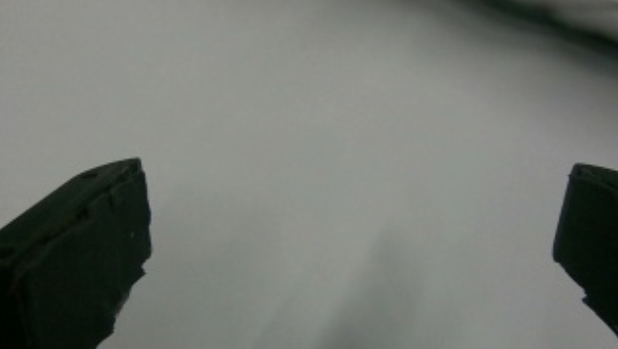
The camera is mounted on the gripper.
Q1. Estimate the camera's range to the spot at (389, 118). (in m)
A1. Approx. 0.222m.

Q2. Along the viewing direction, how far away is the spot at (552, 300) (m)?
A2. Approx. 0.170m.

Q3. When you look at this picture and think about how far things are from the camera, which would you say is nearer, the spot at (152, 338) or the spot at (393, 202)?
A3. The spot at (152, 338).

